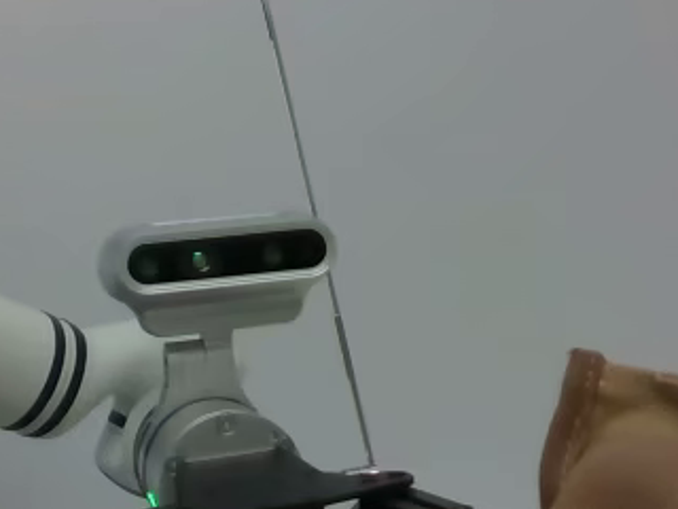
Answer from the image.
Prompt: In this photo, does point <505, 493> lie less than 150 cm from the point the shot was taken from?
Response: yes

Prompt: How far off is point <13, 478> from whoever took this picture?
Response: 88.3 cm

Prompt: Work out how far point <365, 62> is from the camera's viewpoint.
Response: 91.5 cm

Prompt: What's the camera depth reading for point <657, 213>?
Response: 95.4 cm

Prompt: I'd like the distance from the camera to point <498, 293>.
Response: 93.5 cm

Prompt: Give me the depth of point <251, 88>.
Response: 90.1 cm

